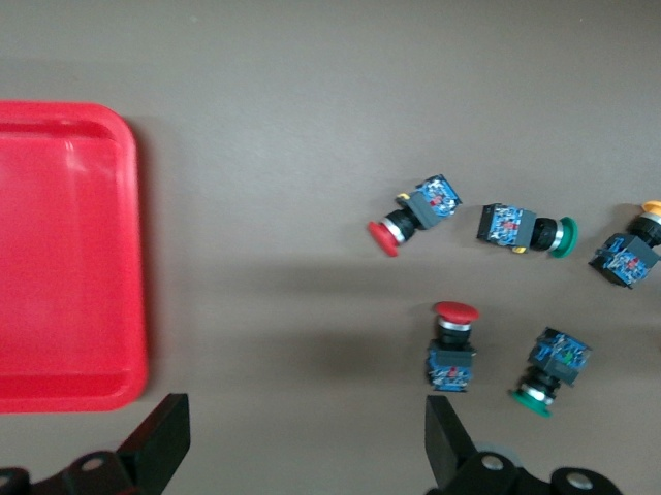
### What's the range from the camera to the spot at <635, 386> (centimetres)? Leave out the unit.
40.2

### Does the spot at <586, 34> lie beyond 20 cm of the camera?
Yes.

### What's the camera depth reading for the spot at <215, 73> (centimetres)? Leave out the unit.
35.0

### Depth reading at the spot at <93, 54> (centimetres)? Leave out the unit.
34.4

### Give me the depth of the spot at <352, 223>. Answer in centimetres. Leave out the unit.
37.1

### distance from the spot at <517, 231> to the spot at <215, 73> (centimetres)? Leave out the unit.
30.0

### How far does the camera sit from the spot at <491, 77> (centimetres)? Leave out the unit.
36.2

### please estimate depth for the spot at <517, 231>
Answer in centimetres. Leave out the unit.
35.0

